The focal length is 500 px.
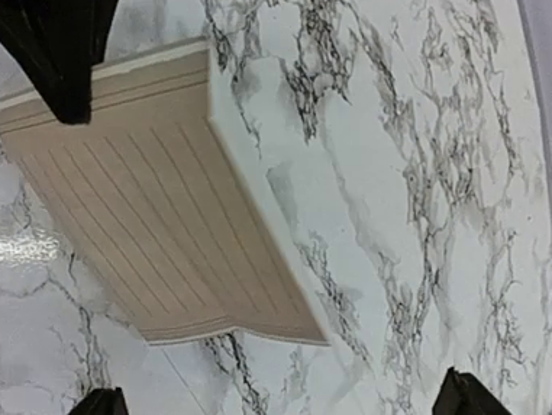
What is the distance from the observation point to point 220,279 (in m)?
0.247

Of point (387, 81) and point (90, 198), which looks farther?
point (387, 81)

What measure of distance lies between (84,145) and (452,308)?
0.377m

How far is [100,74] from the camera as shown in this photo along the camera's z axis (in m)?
0.186

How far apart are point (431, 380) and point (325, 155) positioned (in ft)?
0.770

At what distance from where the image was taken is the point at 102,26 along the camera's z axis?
0.181 m

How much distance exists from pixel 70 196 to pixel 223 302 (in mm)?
96

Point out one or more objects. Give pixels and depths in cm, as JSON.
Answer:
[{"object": "letter", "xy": [157, 209], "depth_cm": 22.3}]

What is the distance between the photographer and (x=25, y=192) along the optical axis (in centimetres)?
31.8

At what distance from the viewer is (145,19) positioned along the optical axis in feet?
1.183

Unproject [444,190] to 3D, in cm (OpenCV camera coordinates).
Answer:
(16.2, -1.4, 46.4)

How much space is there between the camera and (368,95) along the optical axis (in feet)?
1.435

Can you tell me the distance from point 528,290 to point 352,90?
0.299 m

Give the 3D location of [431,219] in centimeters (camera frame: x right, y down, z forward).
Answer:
(14.5, 1.3, 45.4)

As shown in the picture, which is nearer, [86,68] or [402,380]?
[86,68]

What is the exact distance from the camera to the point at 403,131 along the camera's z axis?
0.449 metres

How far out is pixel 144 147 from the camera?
20.2 cm

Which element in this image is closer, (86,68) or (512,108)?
(86,68)
